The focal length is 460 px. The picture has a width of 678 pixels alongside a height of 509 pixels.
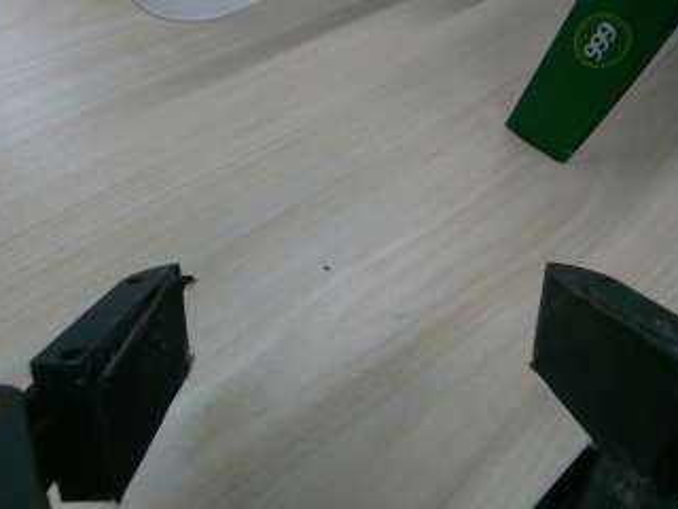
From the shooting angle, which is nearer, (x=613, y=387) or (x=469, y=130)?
(x=613, y=387)

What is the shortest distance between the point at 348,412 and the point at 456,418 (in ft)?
0.10

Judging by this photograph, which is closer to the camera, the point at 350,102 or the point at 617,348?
the point at 617,348

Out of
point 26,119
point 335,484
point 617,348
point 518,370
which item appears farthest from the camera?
point 26,119

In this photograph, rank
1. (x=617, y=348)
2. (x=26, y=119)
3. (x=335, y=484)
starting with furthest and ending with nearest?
(x=26, y=119) → (x=335, y=484) → (x=617, y=348)

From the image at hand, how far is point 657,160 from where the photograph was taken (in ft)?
0.62

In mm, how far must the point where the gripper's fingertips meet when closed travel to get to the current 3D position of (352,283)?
32

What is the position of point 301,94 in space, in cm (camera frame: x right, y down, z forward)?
(-1.5, -6.5, 18.6)

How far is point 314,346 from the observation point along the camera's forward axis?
133 millimetres

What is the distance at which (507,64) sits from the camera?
0.21 m

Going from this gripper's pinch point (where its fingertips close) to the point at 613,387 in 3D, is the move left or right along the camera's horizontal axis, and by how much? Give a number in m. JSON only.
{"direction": "right", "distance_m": 0.039}

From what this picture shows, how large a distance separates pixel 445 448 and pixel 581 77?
0.433 feet

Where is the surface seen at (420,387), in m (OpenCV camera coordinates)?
(0.023, 0.038, 0.131)

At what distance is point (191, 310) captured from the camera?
0.442 feet

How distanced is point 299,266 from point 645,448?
0.326 ft

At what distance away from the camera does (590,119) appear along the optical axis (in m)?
0.17

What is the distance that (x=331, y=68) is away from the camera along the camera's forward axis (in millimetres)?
196

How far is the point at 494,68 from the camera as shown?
208 mm

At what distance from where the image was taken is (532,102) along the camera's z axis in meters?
0.18

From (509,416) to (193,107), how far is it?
0.15 m

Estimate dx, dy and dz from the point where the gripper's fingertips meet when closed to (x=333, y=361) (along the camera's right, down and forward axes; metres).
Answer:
(-0.008, 0.023, 0.018)

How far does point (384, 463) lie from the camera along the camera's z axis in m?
0.12

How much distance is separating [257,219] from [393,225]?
0.05 metres

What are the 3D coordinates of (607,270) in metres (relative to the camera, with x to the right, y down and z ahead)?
(0.092, 0.005, 0.159)

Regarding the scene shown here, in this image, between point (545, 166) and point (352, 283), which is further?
point (545, 166)

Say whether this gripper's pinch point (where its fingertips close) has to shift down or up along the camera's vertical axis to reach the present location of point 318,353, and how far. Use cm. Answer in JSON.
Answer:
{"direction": "down", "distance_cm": 2.1}

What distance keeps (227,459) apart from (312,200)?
0.281 ft
